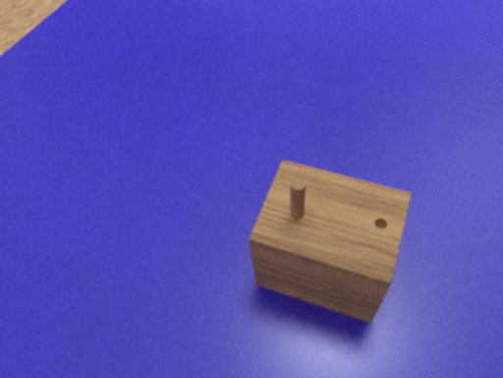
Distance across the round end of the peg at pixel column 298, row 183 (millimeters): 8
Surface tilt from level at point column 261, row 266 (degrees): 90
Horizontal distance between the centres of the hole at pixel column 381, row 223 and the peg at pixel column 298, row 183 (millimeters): 47
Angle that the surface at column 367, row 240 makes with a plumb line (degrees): 90
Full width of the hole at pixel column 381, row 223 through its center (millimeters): 7
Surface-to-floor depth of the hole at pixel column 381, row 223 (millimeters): 5
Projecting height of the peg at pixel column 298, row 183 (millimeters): 31
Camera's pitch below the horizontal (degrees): 57
